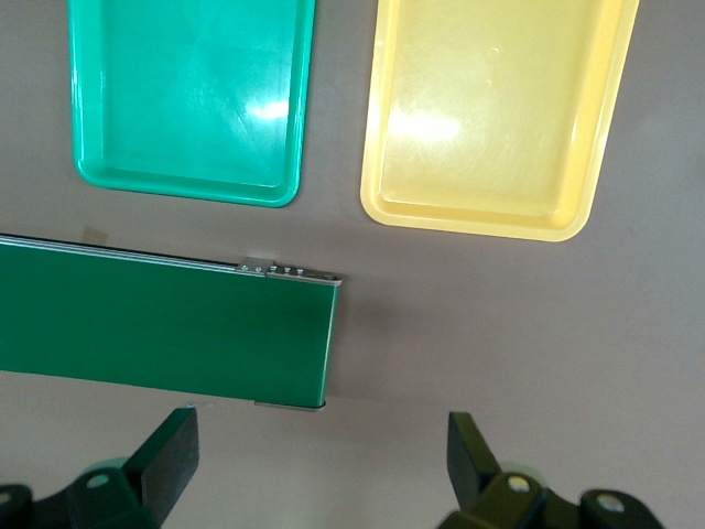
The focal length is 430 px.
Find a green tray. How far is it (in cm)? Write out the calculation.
Position in the image: (190, 87)
Edge pixels: (72, 103), (304, 103)
Apparent size = 304 − 72 = 232 px
True size ≈ 25.4 cm
Distance from the camera = focal length × true size / apparent size = 430 × 25.4 / 232 = 47.1 cm
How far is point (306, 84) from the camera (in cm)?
46.1
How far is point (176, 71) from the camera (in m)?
0.472
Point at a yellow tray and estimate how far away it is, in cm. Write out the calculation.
Position in the image: (492, 93)
Edge pixels: (370, 98), (609, 122)
Apparent size = √((609 − 370)² + (122 − 98)²) = 240 px
True size ≈ 26.1 cm
Distance from the camera = focal length × true size / apparent size = 430 × 26.1 / 240 = 46.8 cm
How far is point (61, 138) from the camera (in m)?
0.490
